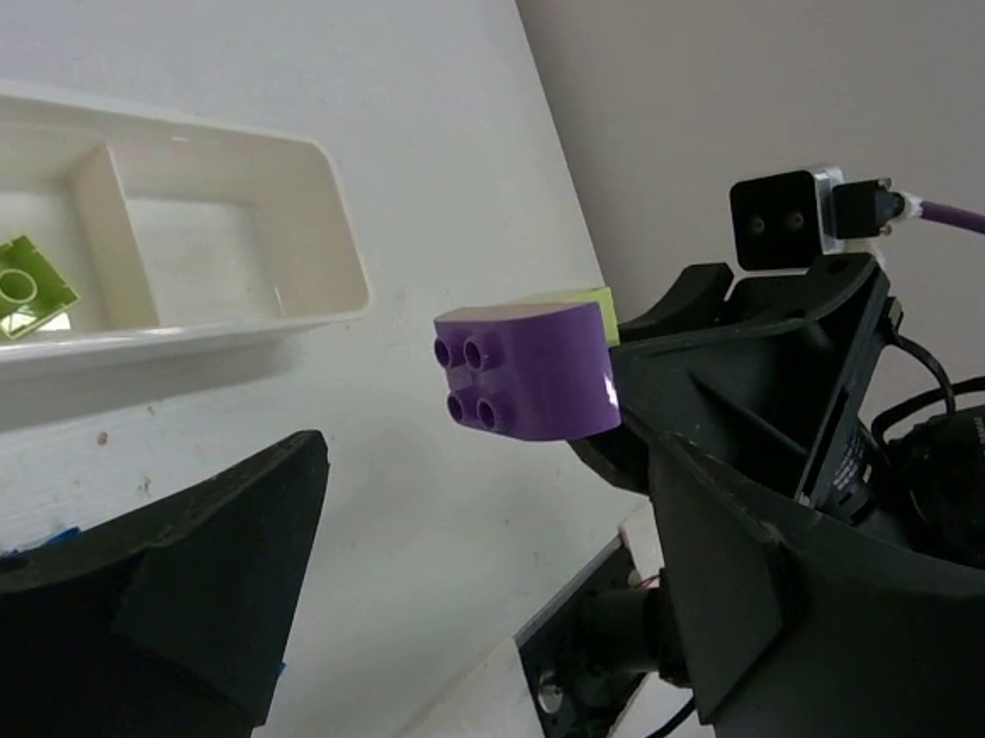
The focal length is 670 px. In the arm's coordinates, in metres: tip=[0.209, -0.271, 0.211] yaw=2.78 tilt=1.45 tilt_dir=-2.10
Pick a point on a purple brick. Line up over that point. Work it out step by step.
Purple brick: pixel (527, 369)
Going straight down, the gripper lands at: (87, 561)
Offset right in the picture ≈ 0.006 m
Offset up in the picture ≈ 0.020 m
Picture right, in the arm's axes = (cos(yaw), sin(yaw)) = (cos(2.78), sin(2.78)) = (-0.935, 0.354)
Picture up, in the arm's axes = (-sin(yaw), cos(yaw)) = (-0.354, -0.935)
Move = offset right × picture right + offset up × picture up = 0.006 × (-0.935, 0.354) + 0.020 × (-0.354, -0.935) = (-0.013, -0.017) m
Goal = tip + move = (0.209, -0.271) + (-0.013, -0.017) = (0.196, -0.288) m
Distance to move = √((-0.013)² + (-0.017)²) = 0.021 m
Already lined up (within 0.02 m)? 0.021 ≥ 0.02, so no
